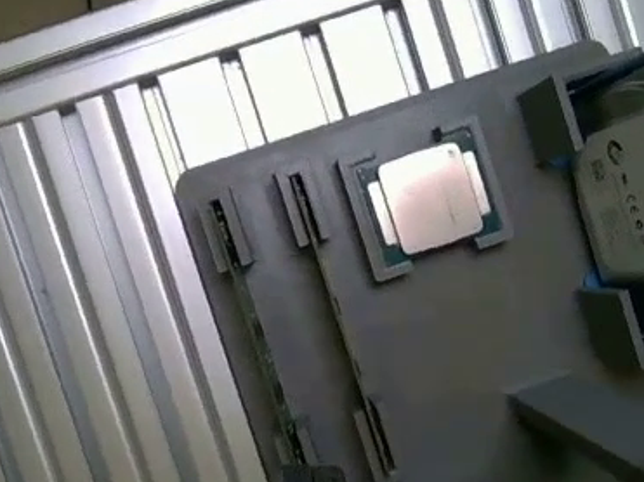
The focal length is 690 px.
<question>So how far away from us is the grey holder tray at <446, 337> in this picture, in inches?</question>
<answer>Approximately 12.5 in.</answer>
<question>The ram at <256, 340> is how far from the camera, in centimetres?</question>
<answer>Roughly 31.1 cm from the viewpoint.</answer>
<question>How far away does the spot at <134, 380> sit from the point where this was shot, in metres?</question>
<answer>Roughly 0.312 m.</answer>
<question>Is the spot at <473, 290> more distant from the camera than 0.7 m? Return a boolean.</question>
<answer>False</answer>
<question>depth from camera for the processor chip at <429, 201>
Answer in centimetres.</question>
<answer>The depth is 30.6 cm.</answer>
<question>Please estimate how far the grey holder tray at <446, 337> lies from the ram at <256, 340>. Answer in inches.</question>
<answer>I'd say 3.4 in.</answer>
